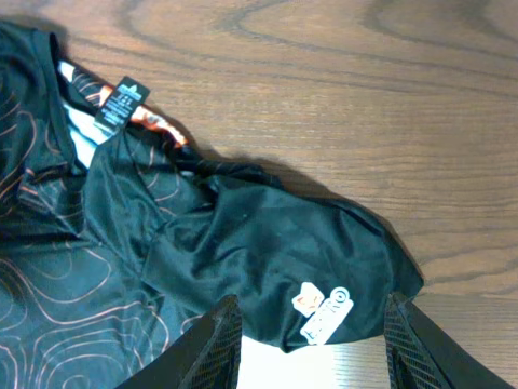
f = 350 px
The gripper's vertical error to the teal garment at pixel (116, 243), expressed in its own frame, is 4.5 inches down.
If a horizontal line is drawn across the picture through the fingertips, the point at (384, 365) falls below it.
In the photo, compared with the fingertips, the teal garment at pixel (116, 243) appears higher.
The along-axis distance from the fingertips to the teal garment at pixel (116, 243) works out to 8.4 inches.
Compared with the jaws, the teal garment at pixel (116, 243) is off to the left.
